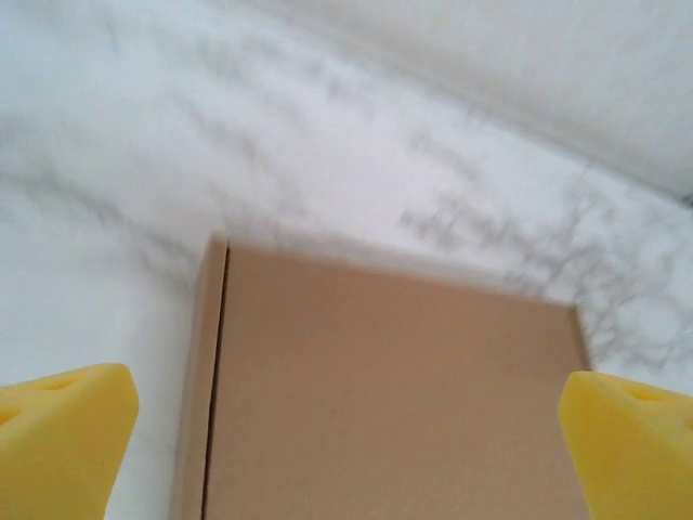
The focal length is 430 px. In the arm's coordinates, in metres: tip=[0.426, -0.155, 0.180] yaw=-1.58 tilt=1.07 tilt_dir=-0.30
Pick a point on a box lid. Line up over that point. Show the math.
Box lid: at (390, 391)
Spot straight below the gripper: (224, 432)
Error right in the image ≈ 0.089 m
Error up in the image ≈ 0.027 m
Image right, in the arm's axes = (cos(yaw), sin(yaw)) = (cos(-1.58), sin(-1.58)) = (-0.009, -1.000)
Image up, in the arm's axes = (-sin(yaw), cos(yaw)) = (1.000, -0.009)
Move = error right × image right + error up × image up = 0.089 × (-0.009, -1.000) + 0.027 × (1.000, -0.009) = (0.026, -0.089) m
Target = tip + move = (0.426, -0.155) + (0.026, -0.089) = (0.452, -0.244) m
Length of the move = √(0.026² + (-0.089)²) = 0.093 m
Lined up before the move (within 0.02 m)? 0.093 ≥ 0.02, so no
